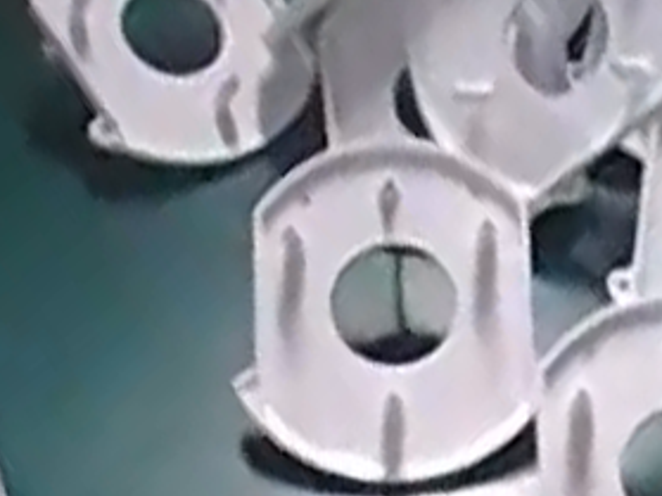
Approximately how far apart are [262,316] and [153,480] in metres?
0.04

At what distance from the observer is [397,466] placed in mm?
368

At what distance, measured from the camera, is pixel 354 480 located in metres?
0.36

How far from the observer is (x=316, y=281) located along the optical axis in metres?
0.38

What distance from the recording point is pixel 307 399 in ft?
1.21

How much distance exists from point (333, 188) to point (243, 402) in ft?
0.17

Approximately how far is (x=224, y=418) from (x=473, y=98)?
9.7 centimetres

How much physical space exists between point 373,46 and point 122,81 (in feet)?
0.21

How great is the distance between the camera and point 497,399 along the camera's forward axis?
372 millimetres

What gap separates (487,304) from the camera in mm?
371

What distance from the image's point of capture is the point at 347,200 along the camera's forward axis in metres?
0.39

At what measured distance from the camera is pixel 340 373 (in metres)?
0.37

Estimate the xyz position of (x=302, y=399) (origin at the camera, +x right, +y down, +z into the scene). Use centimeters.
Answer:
(-0.6, 3.1, 36.8)

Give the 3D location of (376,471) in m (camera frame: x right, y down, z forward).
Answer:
(0.009, 0.046, 0.367)

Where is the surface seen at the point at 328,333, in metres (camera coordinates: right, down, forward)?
(0.000, 0.018, 0.380)

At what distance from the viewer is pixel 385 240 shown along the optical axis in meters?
0.38
